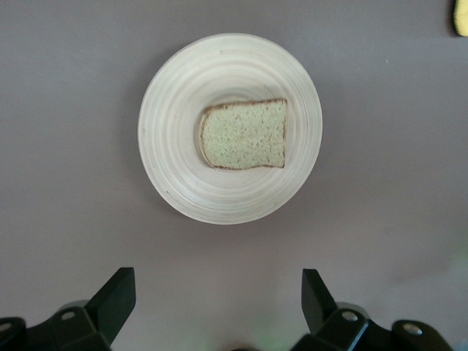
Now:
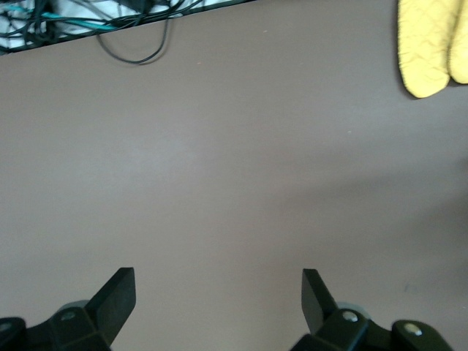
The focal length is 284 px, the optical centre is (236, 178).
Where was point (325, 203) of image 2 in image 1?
[343, 141]
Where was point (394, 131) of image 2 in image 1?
[424, 71]
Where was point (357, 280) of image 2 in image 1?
[350, 223]
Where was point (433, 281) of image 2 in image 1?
[408, 224]
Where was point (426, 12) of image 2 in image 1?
out of view
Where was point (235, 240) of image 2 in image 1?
[239, 174]
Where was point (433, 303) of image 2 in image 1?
[402, 244]
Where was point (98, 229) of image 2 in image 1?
[40, 145]
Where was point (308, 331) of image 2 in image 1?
on the gripper
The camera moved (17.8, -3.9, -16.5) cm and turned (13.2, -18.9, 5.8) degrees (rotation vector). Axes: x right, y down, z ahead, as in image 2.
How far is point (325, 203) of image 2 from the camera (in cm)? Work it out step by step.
Same point in image 1: (343, 141)
Lens distortion: small
Corrected for the turn = (343, 141) rotated by (-13.2, 18.9, -5.8) degrees = (467, 188)
Disparity in x = 467 - 325 = 142 px
Pixels from centre = 467 - 236 = 231 px
Depth = (focal length * move right - pixels from centre * move ahead) / disparity = (284 * 17.8 - 231 * (-16.5)) / 142 = (5055.2 - (-3811.5)) / 142 = 8866.7 / 142 = 62.4 cm
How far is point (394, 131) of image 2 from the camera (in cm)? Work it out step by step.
Same point in image 1: (424, 71)
Lens distortion: small
Corrected for the turn = (424, 71) rotated by (-13.2, 18.9, -5.8) degrees = (564, 91)
Disparity in x = 564 - 394 = 170 px
Pixels from centre = 564 - 236 = 328 px
Depth = (focal length * move right - pixels from centre * move ahead) / disparity = (284 * 17.8 - 328 * (-16.5)) / 170 = (5055.2 - (-5412)) / 170 = 10467.2 / 170 = 61.6 cm
